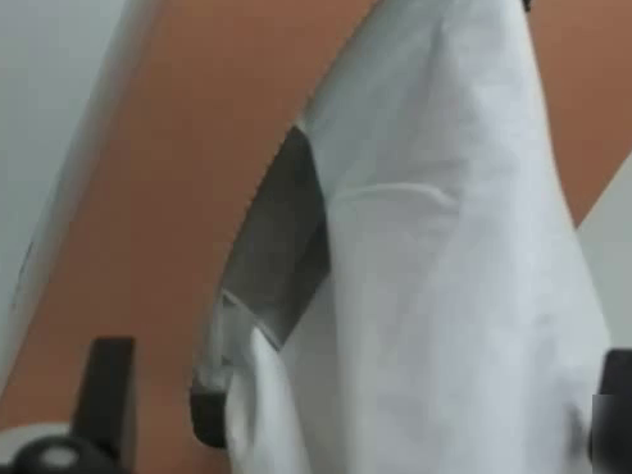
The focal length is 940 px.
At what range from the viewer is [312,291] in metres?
0.235

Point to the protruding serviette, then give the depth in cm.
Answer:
(457, 260), 17.7 cm

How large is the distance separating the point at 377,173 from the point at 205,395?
8.1 centimetres

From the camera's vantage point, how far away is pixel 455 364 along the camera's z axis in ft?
0.549

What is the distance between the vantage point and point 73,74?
33.1 centimetres

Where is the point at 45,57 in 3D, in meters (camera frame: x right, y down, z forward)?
(-0.095, -0.064, 0.326)

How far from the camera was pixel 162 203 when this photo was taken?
0.720ft

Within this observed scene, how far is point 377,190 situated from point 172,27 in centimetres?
5.6

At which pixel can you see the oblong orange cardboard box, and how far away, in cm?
(269, 30), 20.5 cm

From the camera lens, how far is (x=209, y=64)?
20.7 cm

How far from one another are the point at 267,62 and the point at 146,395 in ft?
0.309

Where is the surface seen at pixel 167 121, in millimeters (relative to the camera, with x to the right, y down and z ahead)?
(-34, -26, 211)

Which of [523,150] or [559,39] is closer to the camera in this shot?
[523,150]

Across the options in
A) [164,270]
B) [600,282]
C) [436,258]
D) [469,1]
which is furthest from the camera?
[600,282]

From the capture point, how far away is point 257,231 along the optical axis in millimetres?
229

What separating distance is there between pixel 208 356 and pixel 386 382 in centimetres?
8.0

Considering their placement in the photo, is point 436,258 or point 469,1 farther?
point 469,1

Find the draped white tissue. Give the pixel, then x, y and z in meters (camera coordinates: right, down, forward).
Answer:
(460,363), at (0.025, 0.022, 0.167)

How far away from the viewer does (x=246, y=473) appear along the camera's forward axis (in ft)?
0.684

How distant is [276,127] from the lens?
21.5 cm
